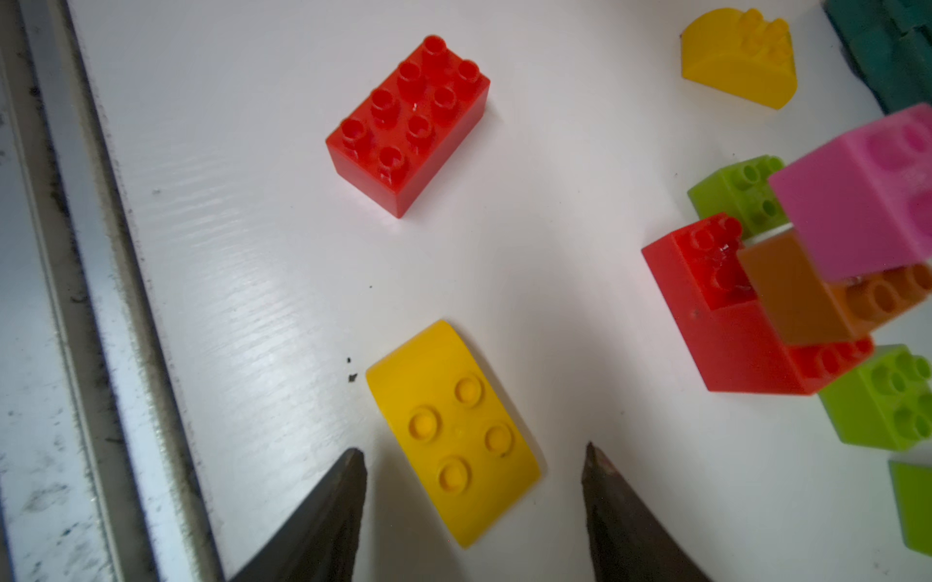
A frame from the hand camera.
Input: If the small pink lego brick at x=852, y=192 were pushed straight away from the yellow brick at x=471, y=457, which way would it move from the camera's view, right or left?
(a) right
(b) left
Output: a
Input: In a mirrored copy of this image, which would be further right, the yellow brick at x=471, y=457 or the small pink lego brick at x=852, y=192?
(a) the small pink lego brick
(b) the yellow brick
Output: b
